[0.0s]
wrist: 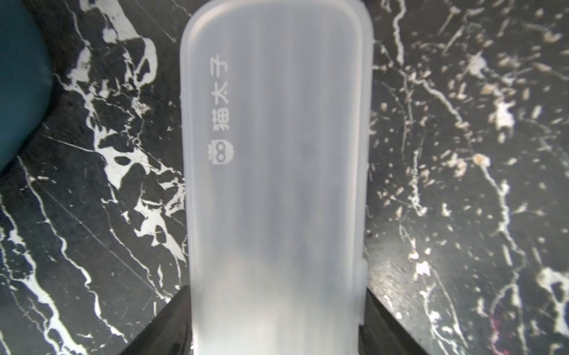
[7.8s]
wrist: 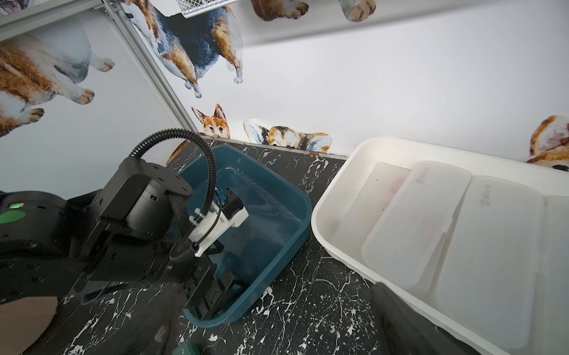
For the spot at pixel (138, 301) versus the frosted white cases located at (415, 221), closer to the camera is the frosted white cases located at (415, 221).
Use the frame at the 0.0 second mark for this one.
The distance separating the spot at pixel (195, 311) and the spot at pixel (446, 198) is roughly 11.9 centimeters.
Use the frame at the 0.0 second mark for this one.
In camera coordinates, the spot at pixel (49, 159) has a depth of 11.3 centimeters.
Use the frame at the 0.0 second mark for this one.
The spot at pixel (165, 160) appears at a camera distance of 10.2 centimeters.
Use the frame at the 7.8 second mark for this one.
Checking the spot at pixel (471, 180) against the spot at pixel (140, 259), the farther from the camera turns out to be the spot at pixel (471, 180).
